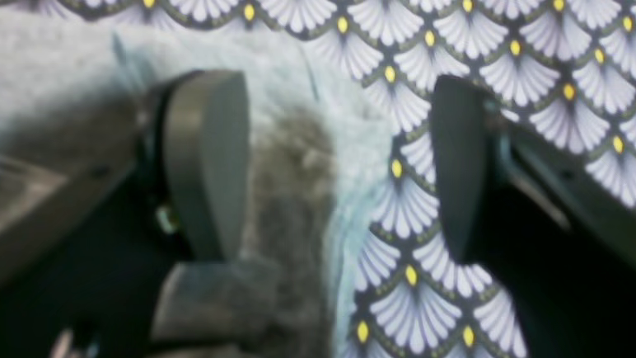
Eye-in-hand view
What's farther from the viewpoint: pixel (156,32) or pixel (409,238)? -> pixel (409,238)
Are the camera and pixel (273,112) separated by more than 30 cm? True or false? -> false
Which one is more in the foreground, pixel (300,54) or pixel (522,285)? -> pixel (522,285)
